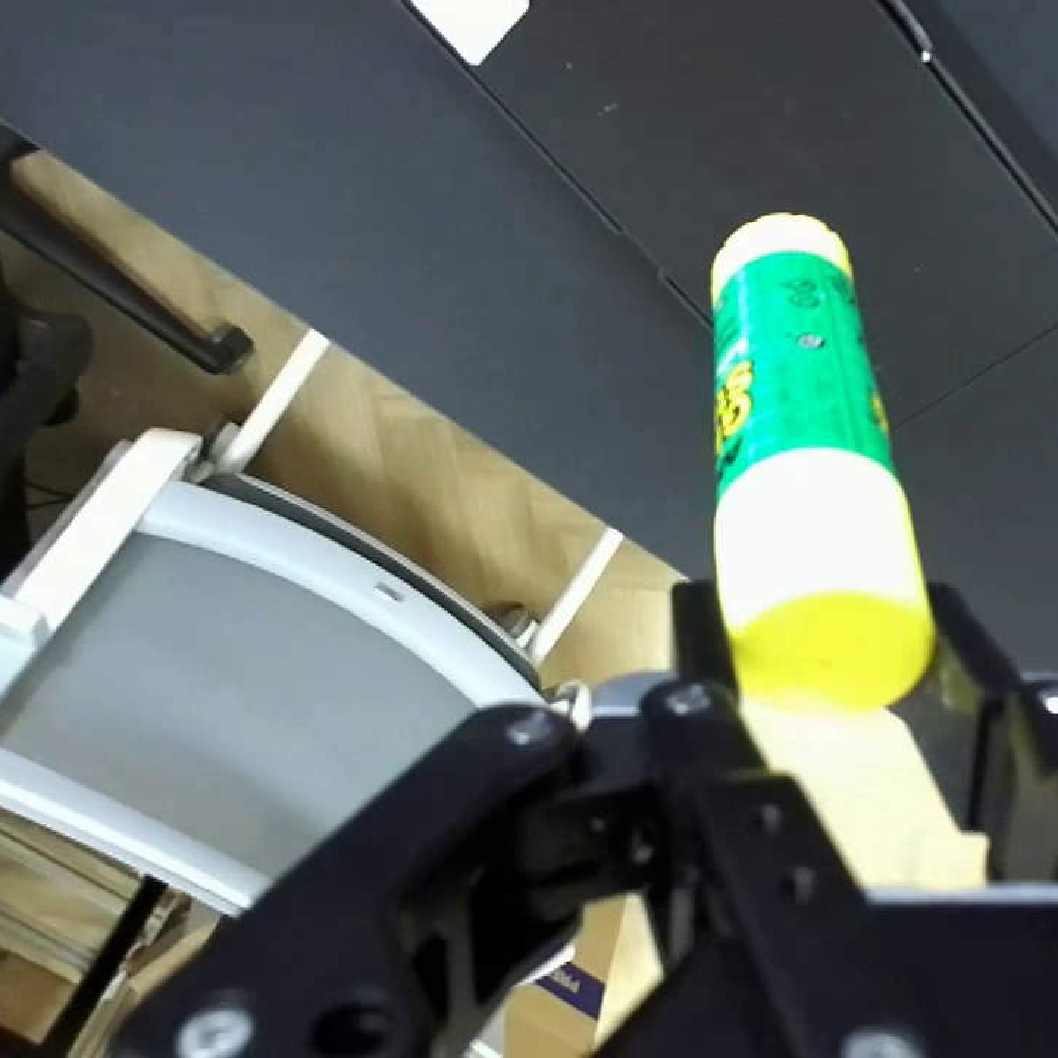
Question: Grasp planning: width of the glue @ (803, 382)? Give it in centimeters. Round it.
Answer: 3 cm

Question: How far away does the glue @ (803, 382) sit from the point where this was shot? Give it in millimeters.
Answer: 183 mm

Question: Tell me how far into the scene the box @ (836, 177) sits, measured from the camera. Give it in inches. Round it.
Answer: 12 in

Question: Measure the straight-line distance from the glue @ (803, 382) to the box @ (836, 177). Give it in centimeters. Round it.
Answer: 15 cm

